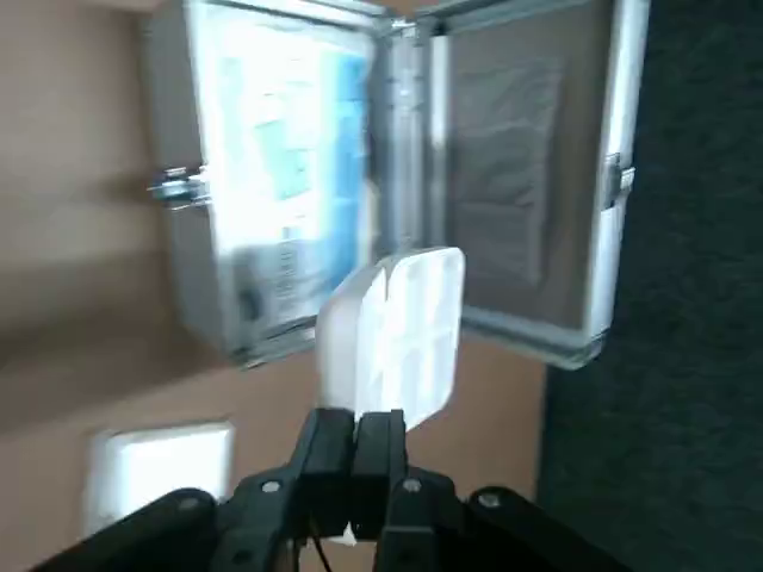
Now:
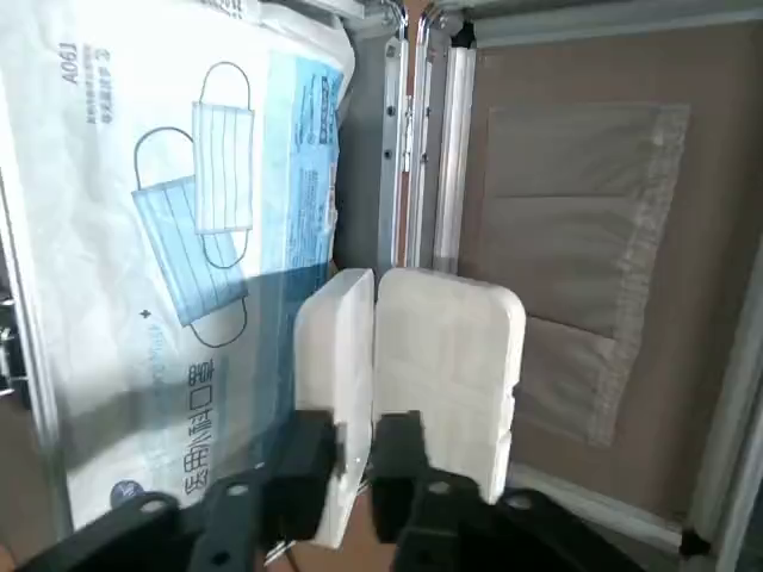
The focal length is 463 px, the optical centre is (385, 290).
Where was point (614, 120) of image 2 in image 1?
[524, 71]
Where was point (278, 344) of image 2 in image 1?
[331, 223]
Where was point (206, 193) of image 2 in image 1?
[288, 129]
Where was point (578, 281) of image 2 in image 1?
[510, 175]
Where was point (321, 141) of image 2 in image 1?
[353, 99]
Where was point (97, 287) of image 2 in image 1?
[238, 175]
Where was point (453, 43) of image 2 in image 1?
[436, 33]
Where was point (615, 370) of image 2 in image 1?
[534, 230]
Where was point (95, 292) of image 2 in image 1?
[237, 178]
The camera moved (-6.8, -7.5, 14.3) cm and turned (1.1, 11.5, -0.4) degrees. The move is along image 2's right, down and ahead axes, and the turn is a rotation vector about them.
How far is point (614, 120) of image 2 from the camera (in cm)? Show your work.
Same point in image 1: (524, 71)
Lens distortion: small
Corrected for the turn = (524, 71) rotated by (-1.1, -11.5, 0.4) degrees = (428, 91)
Shift in x = 428 - 614 = -186 px
Pixels from centre = 428 - 385 = 43 px
Depth = (focal length * move right - pixels from centre * move ahead) / shift = (463 * (-6.8) - 43 * 14.3) / (-186) = (-3148.4 - 614.9) / (-186) = -3763.3 / (-186) = 20.2 cm
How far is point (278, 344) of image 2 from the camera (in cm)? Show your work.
Same point in image 1: (331, 223)
Lens distortion: small
Corrected for the turn = (331, 223) rotated by (-1.1, -11.5, 0.4) degrees = (234, 229)
Shift in y = 229 - 344 = -115 px
Pixels from centre = 229 - 290 = -61 px
Depth = (focal length * move down - pixels from centre * move ahead) / shift = (463 * (-7.5) - (-61) * 14.3) / (-115) = (-3472.5 - (-872.3)) / (-115) = -2600.2 / (-115) = 22.6 cm
